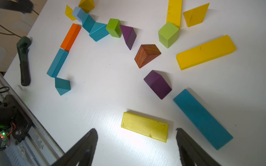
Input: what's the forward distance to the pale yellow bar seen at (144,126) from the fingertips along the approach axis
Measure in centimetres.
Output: 5.9 centimetres
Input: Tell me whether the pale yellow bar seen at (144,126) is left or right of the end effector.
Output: right
